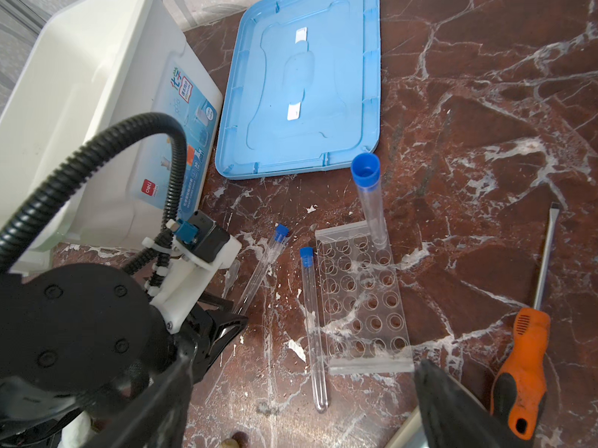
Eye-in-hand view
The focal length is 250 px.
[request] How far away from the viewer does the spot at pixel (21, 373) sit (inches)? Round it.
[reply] 4
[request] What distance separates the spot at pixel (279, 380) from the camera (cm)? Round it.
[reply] 28
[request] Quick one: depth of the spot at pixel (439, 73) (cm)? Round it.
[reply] 32
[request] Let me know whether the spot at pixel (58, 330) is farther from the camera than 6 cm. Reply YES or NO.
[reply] YES
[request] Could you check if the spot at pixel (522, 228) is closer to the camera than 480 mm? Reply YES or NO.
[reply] YES
